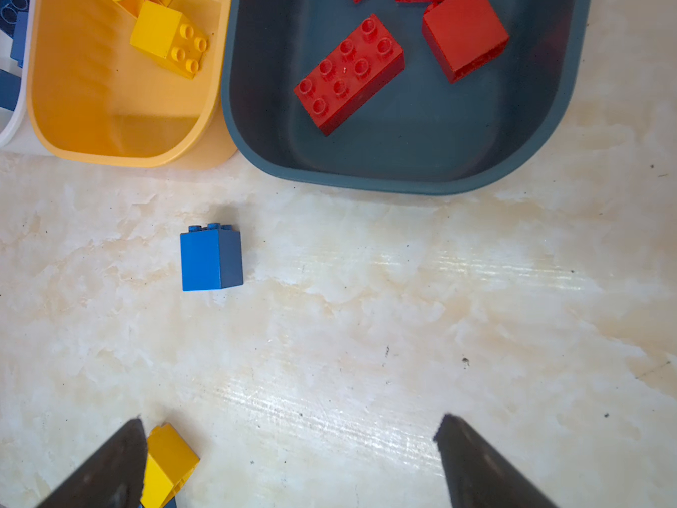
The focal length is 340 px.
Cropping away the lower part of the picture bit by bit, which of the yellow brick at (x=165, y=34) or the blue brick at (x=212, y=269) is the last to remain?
the yellow brick
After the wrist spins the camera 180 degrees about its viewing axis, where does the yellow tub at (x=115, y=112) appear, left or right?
right
